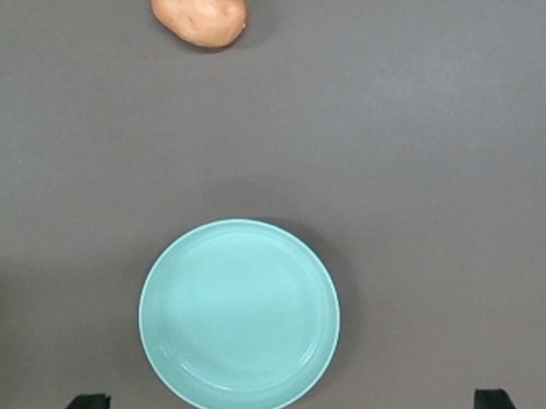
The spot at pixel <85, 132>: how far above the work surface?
It's 0.0 centimetres up.
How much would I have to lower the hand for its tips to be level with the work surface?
I'd estimate 47.4 centimetres.
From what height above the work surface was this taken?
It's 62.6 centimetres up.
